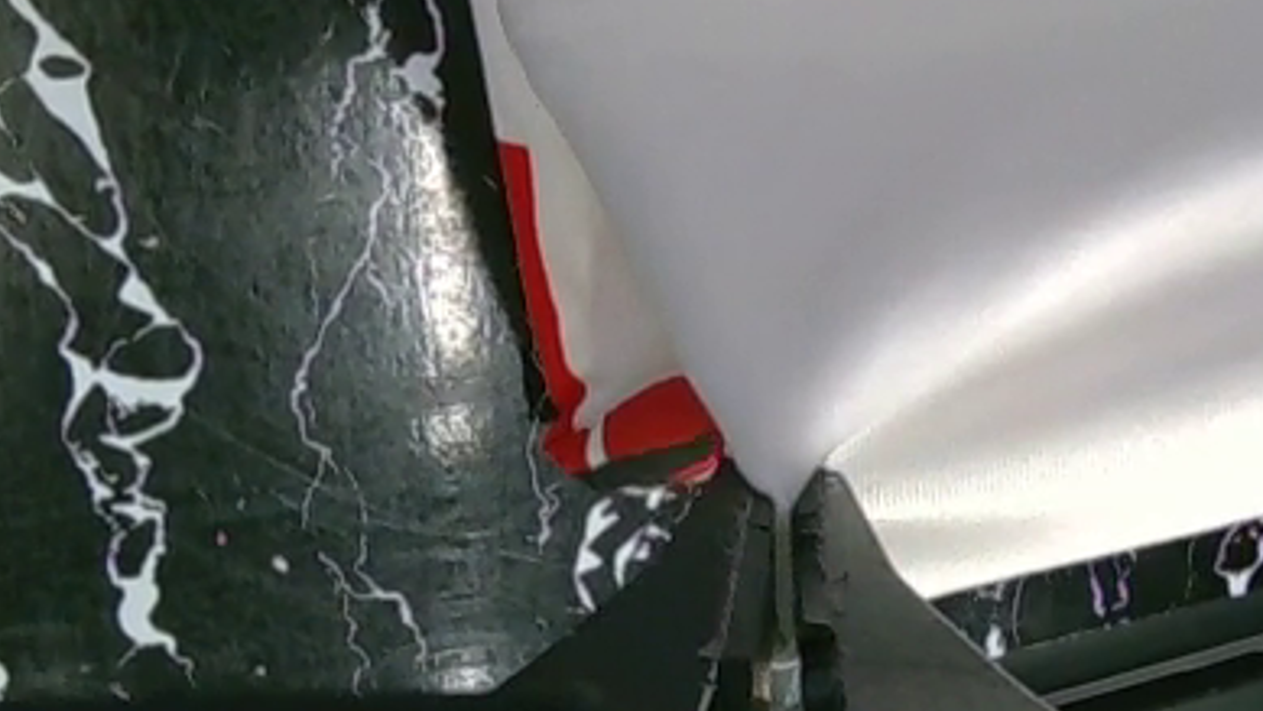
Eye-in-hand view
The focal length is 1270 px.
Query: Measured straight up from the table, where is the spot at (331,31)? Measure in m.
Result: Roughly 0.000 metres.
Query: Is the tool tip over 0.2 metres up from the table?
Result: No.
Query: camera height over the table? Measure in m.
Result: Roughly 0.271 metres.
